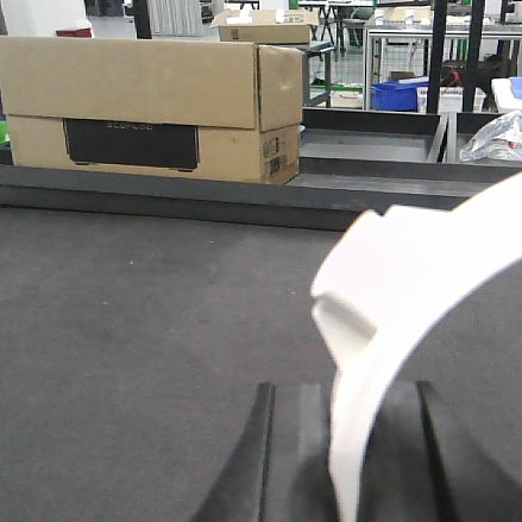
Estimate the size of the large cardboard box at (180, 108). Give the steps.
Real span ≈ 50.5 cm
Edges: (2, 101), (301, 114)
Span in the image = √((301 - 2)² + (114 - 101)²) = 299 px
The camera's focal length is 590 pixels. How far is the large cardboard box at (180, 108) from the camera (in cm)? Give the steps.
Depth = focal length × real span / span in the image = 590 × 50.5 / 299 = 99.6 cm
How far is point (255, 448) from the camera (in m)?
0.091
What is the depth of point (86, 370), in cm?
64.5
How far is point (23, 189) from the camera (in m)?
1.025
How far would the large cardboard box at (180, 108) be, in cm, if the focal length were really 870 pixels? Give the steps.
Depth = focal length × real span / span in the image = 870 × 50.5 / 299 = 146.9 cm
